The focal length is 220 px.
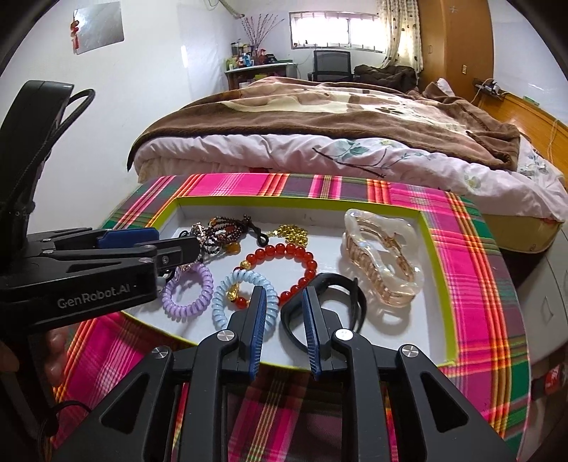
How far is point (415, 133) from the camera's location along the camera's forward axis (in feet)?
1.977

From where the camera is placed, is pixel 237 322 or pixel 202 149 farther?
pixel 202 149

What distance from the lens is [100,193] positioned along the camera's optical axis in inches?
38.63

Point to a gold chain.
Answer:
(295, 233)

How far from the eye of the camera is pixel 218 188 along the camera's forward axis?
1.002 feet

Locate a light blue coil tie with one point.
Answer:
(227, 295)

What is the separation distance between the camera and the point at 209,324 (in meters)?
0.159

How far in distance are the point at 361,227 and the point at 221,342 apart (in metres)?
0.141

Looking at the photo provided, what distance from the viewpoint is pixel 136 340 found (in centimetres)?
14.9

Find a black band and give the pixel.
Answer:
(337, 280)

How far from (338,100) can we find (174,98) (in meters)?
1.354

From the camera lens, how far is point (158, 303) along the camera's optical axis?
17.4 centimetres

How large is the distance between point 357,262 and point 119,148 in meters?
1.551

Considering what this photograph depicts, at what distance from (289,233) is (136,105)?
1.615 metres

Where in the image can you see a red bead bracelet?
[304, 256]

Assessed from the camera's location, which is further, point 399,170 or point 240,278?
point 399,170

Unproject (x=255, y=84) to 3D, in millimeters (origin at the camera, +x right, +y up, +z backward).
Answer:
(-194, 1120, -1300)

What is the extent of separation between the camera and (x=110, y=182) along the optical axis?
1.041m

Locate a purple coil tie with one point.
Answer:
(188, 309)

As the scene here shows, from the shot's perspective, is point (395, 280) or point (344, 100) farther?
point (344, 100)

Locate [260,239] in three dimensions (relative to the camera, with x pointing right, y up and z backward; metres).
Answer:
(-0.022, -0.001, -0.214)

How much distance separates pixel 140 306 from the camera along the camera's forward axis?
0.564 ft
